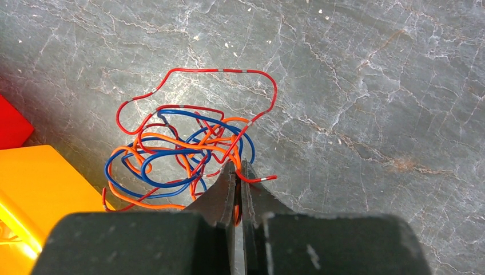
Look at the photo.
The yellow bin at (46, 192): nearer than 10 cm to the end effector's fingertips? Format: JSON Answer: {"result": false}
